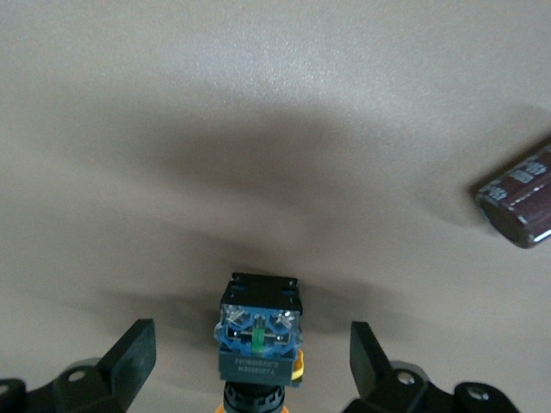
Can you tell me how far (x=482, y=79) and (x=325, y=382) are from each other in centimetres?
16.4

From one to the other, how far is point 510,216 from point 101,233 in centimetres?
17.6

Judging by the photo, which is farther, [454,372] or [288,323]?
[454,372]

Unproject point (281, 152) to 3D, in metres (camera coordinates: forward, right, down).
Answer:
(0.145, 0.002, -0.024)

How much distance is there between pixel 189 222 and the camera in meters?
0.15

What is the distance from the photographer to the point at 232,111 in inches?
5.55

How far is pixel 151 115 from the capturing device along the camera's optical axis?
0.466 feet

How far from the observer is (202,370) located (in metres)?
0.18

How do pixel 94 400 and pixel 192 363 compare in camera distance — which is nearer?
pixel 94 400

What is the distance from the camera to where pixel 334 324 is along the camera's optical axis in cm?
16.9

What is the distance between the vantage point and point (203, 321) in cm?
17.0

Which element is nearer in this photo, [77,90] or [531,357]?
[77,90]

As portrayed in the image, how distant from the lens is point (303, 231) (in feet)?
0.51

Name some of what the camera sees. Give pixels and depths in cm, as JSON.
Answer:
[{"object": "yellow button", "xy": [259, 329], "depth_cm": 13.9}]

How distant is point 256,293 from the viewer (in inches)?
5.73

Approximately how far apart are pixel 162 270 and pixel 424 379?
4.73 inches

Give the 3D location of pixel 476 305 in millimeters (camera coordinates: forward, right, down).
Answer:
(164, 99, 49)

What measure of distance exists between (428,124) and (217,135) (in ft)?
0.30
